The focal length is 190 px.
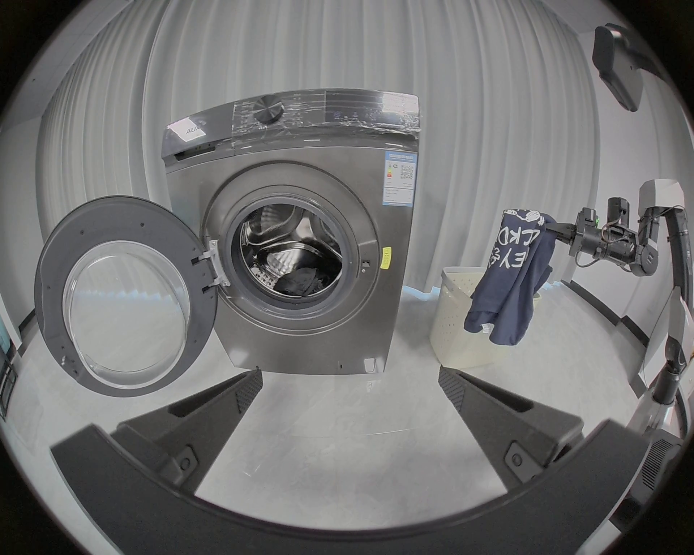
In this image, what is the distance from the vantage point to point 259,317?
1.706ft

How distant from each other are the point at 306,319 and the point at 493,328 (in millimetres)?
506

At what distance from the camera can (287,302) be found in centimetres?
54.5

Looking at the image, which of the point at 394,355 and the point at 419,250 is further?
the point at 419,250

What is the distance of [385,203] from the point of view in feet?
1.22

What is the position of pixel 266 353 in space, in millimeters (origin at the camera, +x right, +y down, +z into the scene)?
(-279, 263, 587)

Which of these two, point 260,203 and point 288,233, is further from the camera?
point 288,233

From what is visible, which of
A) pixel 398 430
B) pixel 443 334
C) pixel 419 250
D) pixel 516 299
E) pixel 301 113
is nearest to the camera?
pixel 301 113

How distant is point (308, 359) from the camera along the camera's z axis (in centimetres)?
60.1

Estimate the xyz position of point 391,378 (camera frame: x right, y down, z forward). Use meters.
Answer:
(0.170, 0.390, 0.655)

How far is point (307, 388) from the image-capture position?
0.61 m

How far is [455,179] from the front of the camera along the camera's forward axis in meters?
0.83

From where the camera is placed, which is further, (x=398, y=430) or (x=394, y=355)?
(x=394, y=355)

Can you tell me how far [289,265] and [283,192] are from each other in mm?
431

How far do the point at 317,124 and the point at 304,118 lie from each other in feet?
0.09

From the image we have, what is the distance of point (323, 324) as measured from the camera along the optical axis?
1.740ft

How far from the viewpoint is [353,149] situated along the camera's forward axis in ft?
1.05

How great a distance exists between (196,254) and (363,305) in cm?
43.3

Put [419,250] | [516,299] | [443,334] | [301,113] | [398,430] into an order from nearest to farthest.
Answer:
1. [301,113]
2. [516,299]
3. [398,430]
4. [443,334]
5. [419,250]

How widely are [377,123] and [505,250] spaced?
0.36 metres

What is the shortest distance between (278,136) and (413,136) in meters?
0.27

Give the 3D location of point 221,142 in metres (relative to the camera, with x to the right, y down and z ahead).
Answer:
(-0.260, -0.277, 0.288)

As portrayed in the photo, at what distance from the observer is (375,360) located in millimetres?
614
